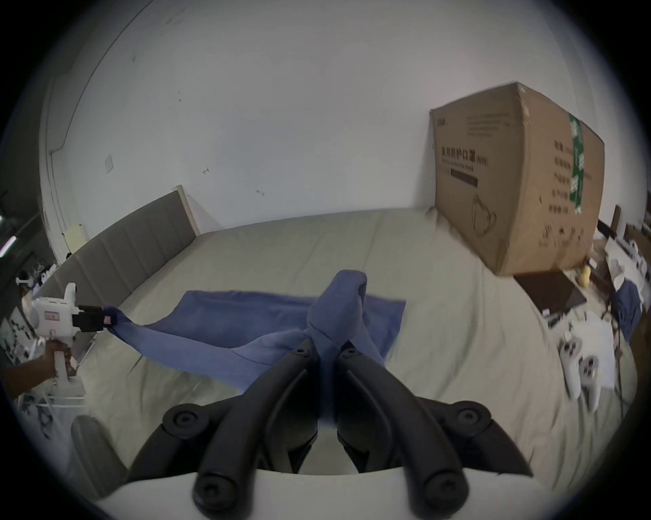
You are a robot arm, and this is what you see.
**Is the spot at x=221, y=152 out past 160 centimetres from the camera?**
No.

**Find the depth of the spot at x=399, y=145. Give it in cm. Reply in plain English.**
Measured from the camera, the spot at x=399, y=145 is 76.3 centimetres away.

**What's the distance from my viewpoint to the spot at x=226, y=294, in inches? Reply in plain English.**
The depth of the spot at x=226, y=294 is 20.4 inches.

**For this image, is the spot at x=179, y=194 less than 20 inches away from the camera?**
No.

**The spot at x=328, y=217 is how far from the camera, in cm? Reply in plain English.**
The distance from the camera to the spot at x=328, y=217 is 93.1 centimetres.

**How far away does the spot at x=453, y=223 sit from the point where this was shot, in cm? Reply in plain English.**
Seen from the camera, the spot at x=453, y=223 lies at a depth of 67.4 centimetres.

